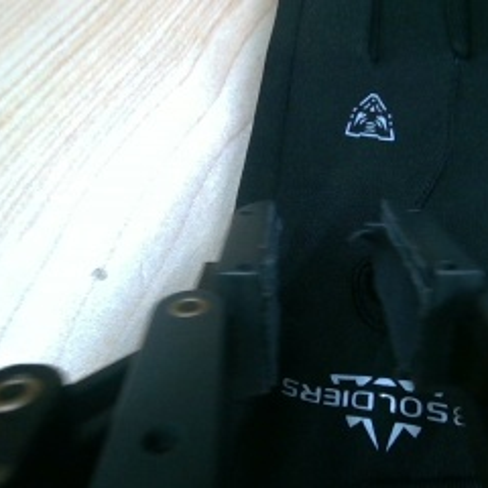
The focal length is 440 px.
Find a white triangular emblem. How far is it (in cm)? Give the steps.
Location: (371, 114)
Opposite edges: (348, 117), (393, 117)
Size in the image = 393 - 348 = 45 px
True size ~ 1.4 cm
Depth = focal length * true size / size in the image = 440 * 1.4 / 45 = 13.7 cm
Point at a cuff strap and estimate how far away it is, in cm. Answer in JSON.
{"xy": [373, 415], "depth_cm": 9.8}
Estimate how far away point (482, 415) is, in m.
0.07
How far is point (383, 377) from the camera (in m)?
0.10
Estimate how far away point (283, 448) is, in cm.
9.2
